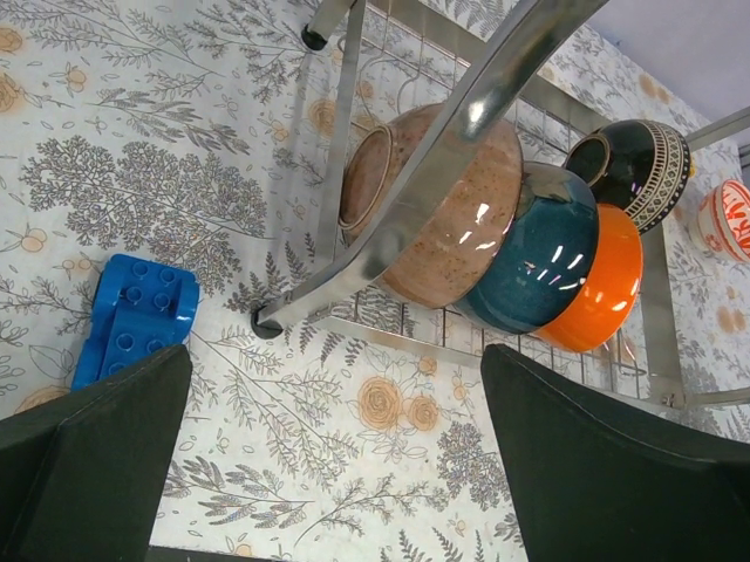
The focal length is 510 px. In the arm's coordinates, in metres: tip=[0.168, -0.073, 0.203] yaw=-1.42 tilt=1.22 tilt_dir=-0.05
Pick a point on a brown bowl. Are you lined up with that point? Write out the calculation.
Brown bowl: at (441, 264)
Where the gripper would land if lowered vertically: (189, 395)
Offset right in the image: about 0.099 m
Offset up in the image: about 0.066 m
Image right, in the arm's axes = (cos(yaw), sin(yaw)) = (cos(-1.42), sin(-1.42)) = (0.150, -0.989)
Image up, in the arm's axes = (-sin(yaw), cos(yaw)) = (0.989, 0.150)
Move = offset right * image right + offset up * image up = 0.099 * (0.150, -0.989) + 0.066 * (0.989, 0.150) = (0.080, -0.088) m
New position = tip + move = (0.168, -0.073) + (0.080, -0.088) = (0.248, -0.161) m
Distance to move = sqrt(0.080^2 + (-0.088)^2) = 0.119 m
Lined up (within 0.02 m)? 0.119 >= 0.02, so no
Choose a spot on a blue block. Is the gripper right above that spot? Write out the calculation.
Blue block: at (144, 307)
Where the gripper would land if lowered vertically: (189, 395)
Offset right in the image: about -0.034 m
Offset up in the image: about 0.049 m
Image right, in the arm's axes = (cos(yaw), sin(yaw)) = (cos(-1.42), sin(-1.42)) = (0.150, -0.989)
Image up, in the arm's axes = (-sin(yaw), cos(yaw)) = (0.989, 0.150)
Move = offset right * image right + offset up * image up = -0.034 * (0.150, -0.989) + 0.049 * (0.989, 0.150) = (0.043, 0.041) m
New position = tip + move = (0.168, -0.073) + (0.043, 0.041) = (0.211, -0.032) m
Distance to move = sqrt(0.043^2 + 0.041^2) = 0.059 m
Lined up (within 0.02 m)? 0.059 >= 0.02, so no
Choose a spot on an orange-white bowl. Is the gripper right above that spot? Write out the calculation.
Orange-white bowl: at (590, 321)
Where the gripper would land if lowered vertically: (189, 395)
Offset right in the image: about 0.237 m
Offset up in the image: about 0.052 m
Image right, in the arm's axes = (cos(yaw), sin(yaw)) = (cos(-1.42), sin(-1.42)) = (0.150, -0.989)
Image up, in the arm's axes = (-sin(yaw), cos(yaw)) = (0.989, 0.150)
Move = offset right * image right + offset up * image up = 0.237 * (0.150, -0.989) + 0.052 * (0.989, 0.150) = (0.087, -0.227) m
New position = tip + move = (0.168, -0.073) + (0.087, -0.227) = (0.255, -0.300) m
Distance to move = sqrt(0.087^2 + (-0.227)^2) = 0.243 m
Lined up (within 0.02 m)? 0.243 >= 0.02, so no
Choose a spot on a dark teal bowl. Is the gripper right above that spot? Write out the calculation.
Dark teal bowl: at (527, 287)
Where the gripper would land if lowered vertically: (189, 395)
Offset right in the image: about 0.169 m
Offset up in the image: about 0.063 m
Image right, in the arm's axes = (cos(yaw), sin(yaw)) = (cos(-1.42), sin(-1.42)) = (0.150, -0.989)
Image up, in the arm's axes = (-sin(yaw), cos(yaw)) = (0.989, 0.150)
Move = offset right * image right + offset up * image up = 0.169 * (0.150, -0.989) + 0.063 * (0.989, 0.150) = (0.088, -0.158) m
New position = tip + move = (0.168, -0.073) + (0.088, -0.158) = (0.256, -0.231) m
Distance to move = sqrt(0.088^2 + (-0.158)^2) = 0.181 m
Lined up (within 0.02 m)? 0.181 >= 0.02, so no
